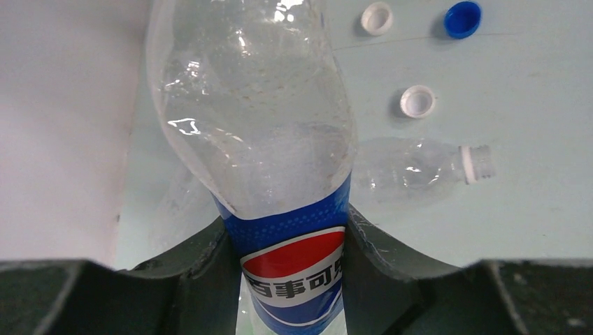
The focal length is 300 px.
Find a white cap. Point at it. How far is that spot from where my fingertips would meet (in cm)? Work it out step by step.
Where the fingertips would meet: pixel (293, 204), depth ~ 14.9 cm
White cap: pixel (417, 101), depth ~ 30.0 cm
Forward = object depth - fingertip depth = 30.0 - 14.9 = 15.1 cm
Right of the fingertips ~ 12.1 cm
Down from the fingertips ~ -8.5 cm
Straight-line distance = sqrt(forward**2 + right**2 + down**2) = sqrt(15.1**2 + 12.1**2 + (-8.5)**2) = 21.1 cm
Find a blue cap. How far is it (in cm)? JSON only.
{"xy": [466, 24], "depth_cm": 27.8}
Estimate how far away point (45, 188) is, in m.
0.510
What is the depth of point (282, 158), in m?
0.086
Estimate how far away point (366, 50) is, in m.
0.333
